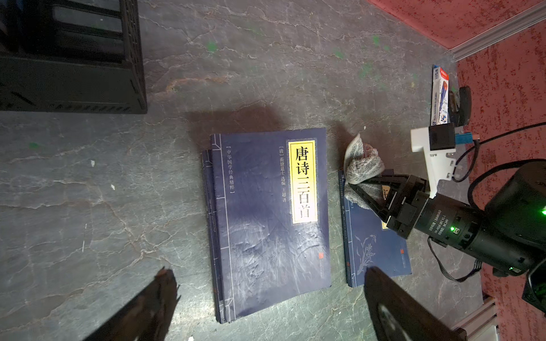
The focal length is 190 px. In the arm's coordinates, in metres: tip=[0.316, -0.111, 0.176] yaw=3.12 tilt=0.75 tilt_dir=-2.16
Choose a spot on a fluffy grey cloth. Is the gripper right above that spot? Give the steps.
Fluffy grey cloth: pixel (363, 164)
Going straight down, the gripper lands at: (220, 236)
Gap right in the picture ≈ 0.218 m
Gap up in the picture ≈ 0.088 m
Picture right, in the arm's axes = (cos(yaw), sin(yaw)) = (cos(3.12), sin(3.12)) = (-1.000, 0.022)
Picture up, in the arm's axes = (-sin(yaw), cos(yaw)) = (-0.022, -1.000)
Move = gap right × picture right + gap up × picture up = 0.218 × (-1.000, 0.022) + 0.088 × (-0.022, -1.000) = (-0.220, -0.083) m
Goal = tip + move = (0.316, -0.111) + (-0.220, -0.083) = (0.096, -0.194) m
Length of the move = √((-0.220)² + (-0.083)²) = 0.235 m
Lined up (within 0.02 m)? 0.235 ≥ 0.02, so no
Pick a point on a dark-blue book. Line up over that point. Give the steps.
Dark-blue book: pixel (268, 167)
Going straight down, the gripper lands at: (220, 236)
Gap right in the picture ≈ 0.048 m
Gap up in the picture ≈ 0.070 m
Picture right, in the arm's axes = (cos(yaw), sin(yaw)) = (cos(3.12), sin(3.12)) = (-1.000, 0.022)
Picture up, in the arm's axes = (-sin(yaw), cos(yaw)) = (-0.022, -1.000)
Move = gap right × picture right + gap up × picture up = 0.048 × (-1.000, 0.022) + 0.070 × (-0.022, -1.000) = (-0.050, -0.069) m
Goal = tip + move = (0.316, -0.111) + (-0.050, -0.069) = (0.266, -0.180) m
Length of the move = √((-0.050)² + (-0.069)²) = 0.085 m
Already lined up (within 0.02 m)? 0.085 ≥ 0.02, so no
